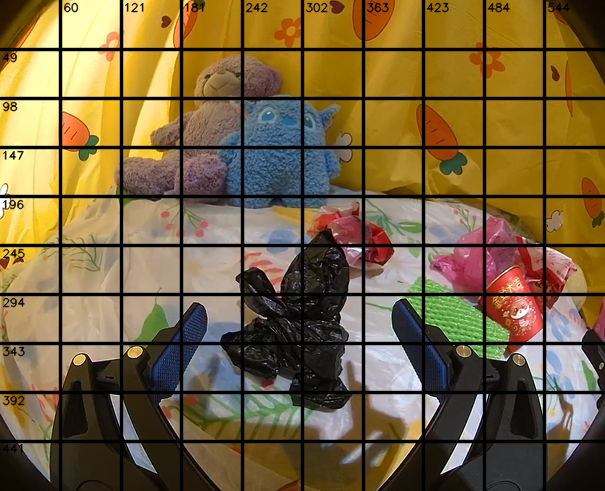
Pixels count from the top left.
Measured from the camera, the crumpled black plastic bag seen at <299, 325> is 139 millimeters away.
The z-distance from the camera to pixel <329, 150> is 366 millimeters.
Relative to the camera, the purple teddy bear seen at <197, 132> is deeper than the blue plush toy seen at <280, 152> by 72 millimeters.
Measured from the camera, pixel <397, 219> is 346 millimeters away.
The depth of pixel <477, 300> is 220 millimeters.
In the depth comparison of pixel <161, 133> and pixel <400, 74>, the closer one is pixel <400, 74>.
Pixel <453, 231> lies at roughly 347 millimeters from the camera.
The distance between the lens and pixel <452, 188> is 406 millimeters.
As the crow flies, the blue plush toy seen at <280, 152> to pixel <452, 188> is 366 millimeters.
